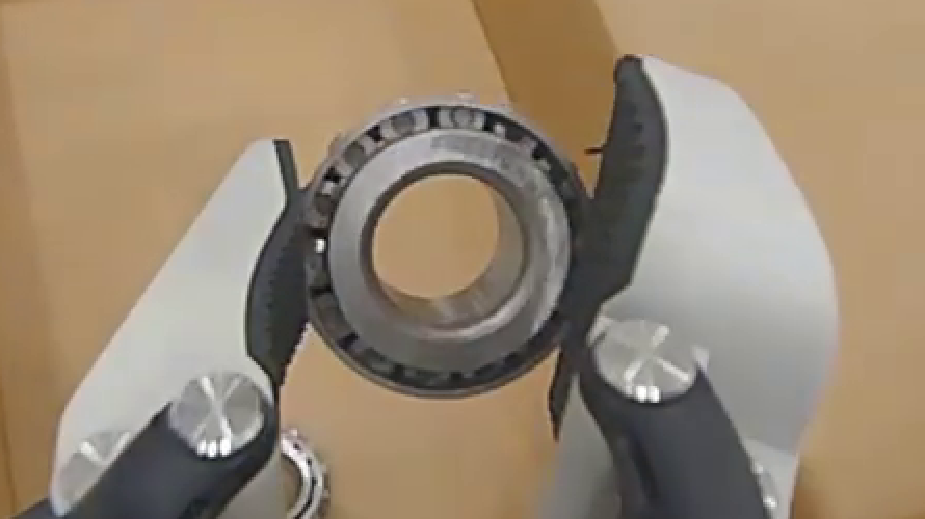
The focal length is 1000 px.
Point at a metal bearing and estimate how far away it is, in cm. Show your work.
Location: (481, 335)
Edge pixels: (406, 392), (466, 101)
Size in pixels = sqrt((466 - 406)^2 + (392 - 101)^2) = 297 px
True size: about 3.8 cm
Distance from the camera = focal length * true size / size in pixels = 1000 * 3.8 / 297 = 12.8 cm
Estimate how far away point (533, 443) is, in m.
0.316
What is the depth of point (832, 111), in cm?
29.3
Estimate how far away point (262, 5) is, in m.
0.384
